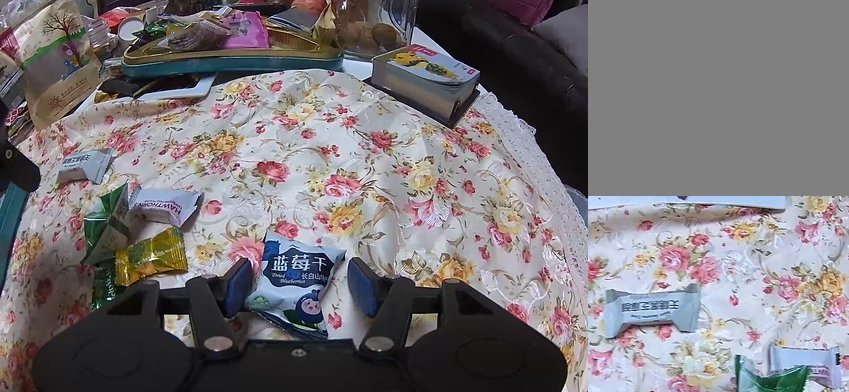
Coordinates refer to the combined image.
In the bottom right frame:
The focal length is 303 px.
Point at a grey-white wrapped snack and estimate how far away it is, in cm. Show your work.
Position in the image: (652, 314)
Edge pixels: (603, 314), (700, 307)
Apparent span = sqrt((700 - 603)^2 + (314 - 307)^2) = 97 px
Real span: about 7.9 cm
Depth = focal length * real span / apparent span = 303 * 7.9 / 97 = 24.7 cm
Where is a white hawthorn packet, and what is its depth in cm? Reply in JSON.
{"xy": [798, 357], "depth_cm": 22.6}
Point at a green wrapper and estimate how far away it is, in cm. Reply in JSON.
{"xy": [772, 387], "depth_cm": 20.6}
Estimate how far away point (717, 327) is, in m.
0.244
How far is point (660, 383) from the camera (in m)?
0.234
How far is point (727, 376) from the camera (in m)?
0.234
